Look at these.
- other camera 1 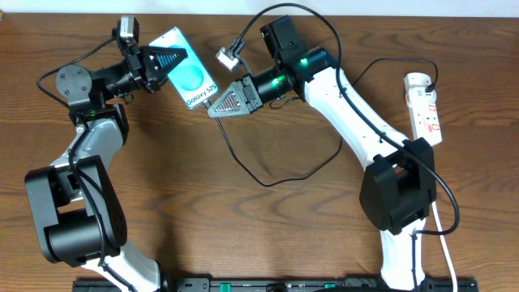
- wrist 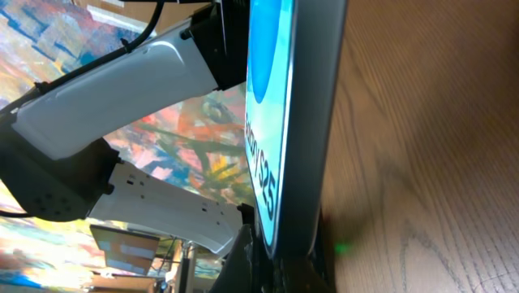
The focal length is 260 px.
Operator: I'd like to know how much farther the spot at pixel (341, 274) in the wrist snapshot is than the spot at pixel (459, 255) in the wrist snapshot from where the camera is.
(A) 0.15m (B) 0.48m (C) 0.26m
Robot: A
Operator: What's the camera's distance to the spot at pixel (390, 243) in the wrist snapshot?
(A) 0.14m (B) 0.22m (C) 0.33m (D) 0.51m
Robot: C
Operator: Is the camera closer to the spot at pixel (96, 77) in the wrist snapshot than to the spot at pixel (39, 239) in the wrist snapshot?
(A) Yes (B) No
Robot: A
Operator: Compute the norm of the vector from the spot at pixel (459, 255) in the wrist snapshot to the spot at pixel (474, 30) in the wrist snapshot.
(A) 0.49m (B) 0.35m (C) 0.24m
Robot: C
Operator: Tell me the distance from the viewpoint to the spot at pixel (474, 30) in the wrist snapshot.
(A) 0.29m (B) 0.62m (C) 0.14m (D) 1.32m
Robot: A
